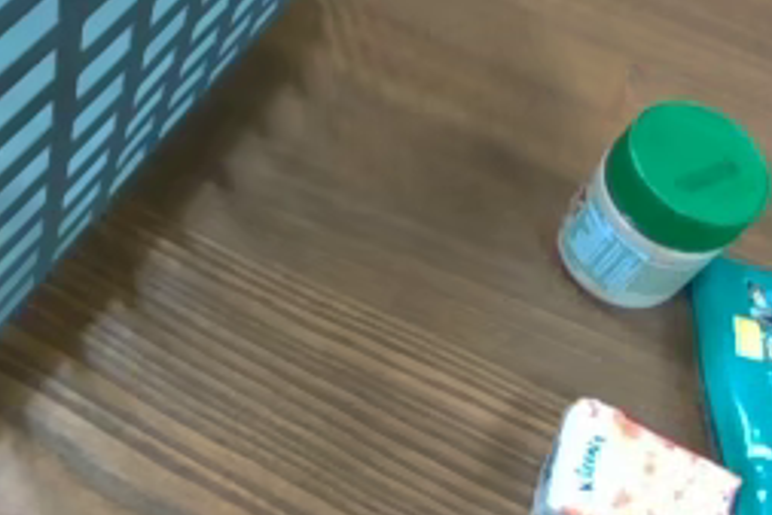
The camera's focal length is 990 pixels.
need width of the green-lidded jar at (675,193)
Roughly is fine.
6 centimetres
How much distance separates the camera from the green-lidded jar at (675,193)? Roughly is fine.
41 centimetres
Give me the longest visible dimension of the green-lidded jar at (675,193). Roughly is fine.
10 centimetres
